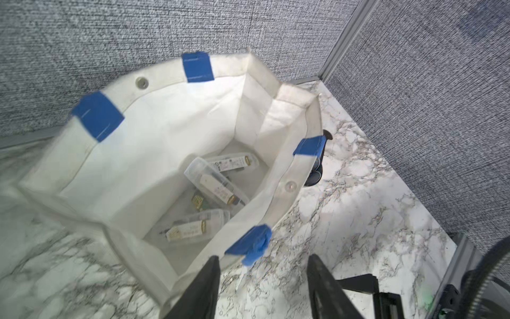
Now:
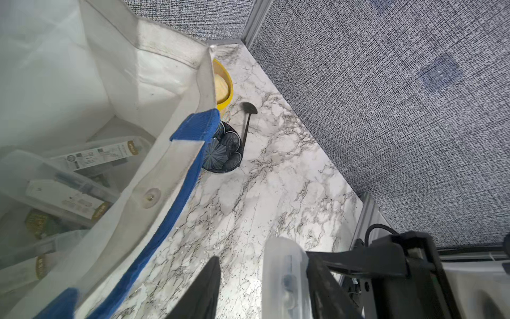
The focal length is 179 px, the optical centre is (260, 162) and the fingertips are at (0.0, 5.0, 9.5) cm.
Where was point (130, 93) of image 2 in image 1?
[255, 124]
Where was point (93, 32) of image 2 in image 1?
[248, 90]
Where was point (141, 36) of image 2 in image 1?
[279, 92]
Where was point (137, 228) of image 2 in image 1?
[284, 203]
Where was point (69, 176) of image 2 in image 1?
[218, 175]
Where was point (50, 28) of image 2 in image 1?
[231, 90]
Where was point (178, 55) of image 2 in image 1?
[296, 101]
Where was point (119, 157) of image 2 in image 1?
[240, 166]
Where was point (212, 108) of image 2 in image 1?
[319, 135]
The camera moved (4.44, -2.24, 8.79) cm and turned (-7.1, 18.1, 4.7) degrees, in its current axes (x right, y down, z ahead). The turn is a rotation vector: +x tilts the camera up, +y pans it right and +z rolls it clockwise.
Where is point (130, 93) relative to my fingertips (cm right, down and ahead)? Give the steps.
Match in image 1: (255, 124)
Lens distortion: small
Corrected for the turn = (255, 124) rotated by (7.1, -18.1, -4.7) degrees = (190, 100)
Shift in x = 190 − 130 = 60 px
Pixels from centre = 190 − 260 = -70 px
Depth = (focal length × move right − pixels from centre × move ahead) ÷ shift = (179 × 4.44 − (-70) × 8.79) ÷ 60 = (794.76 − (-615.3)) ÷ 60 = 1410.06 ÷ 60 = 23.5 cm
Right of the camera ≈ -17.2 cm
Down from the camera ≈ -8.5 cm
From the fingertips = (right, down, depth) − fingertips = (-17.2, -8.5, 23.5) − (0.0, 5.0, 9.5) = (-17.2, -13.5, 14.0) cm
Between the fingers? no
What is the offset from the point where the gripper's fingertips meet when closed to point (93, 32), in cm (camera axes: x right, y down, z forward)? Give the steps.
Match in image 1: (248, 90)
Lens distortion: small
Corrected for the turn = (248, 90) rotated by (7.1, -18.1, -4.7) degrees = (177, 59)
Shift in x = 177 − 93 = 84 px
Pixels from centre = 177 − 260 = -83 px
Depth = (focal length × move right − pixels from centre × move ahead) ÷ shift = (179 × 4.44 − (-83) × 8.79) ÷ 84 = (794.76 − (-729.57)) ÷ 84 = 1524.33 ÷ 84 = 18.1 cm
Right of the camera ≈ -16.9 cm
Down from the camera ≈ -12.4 cm
From the fingertips = (right, down, depth) − fingertips = (-16.9, -12.4, 18.1) − (0.0, 5.0, 9.5) = (-16.9, -17.4, 8.6) cm
Between the fingers? no
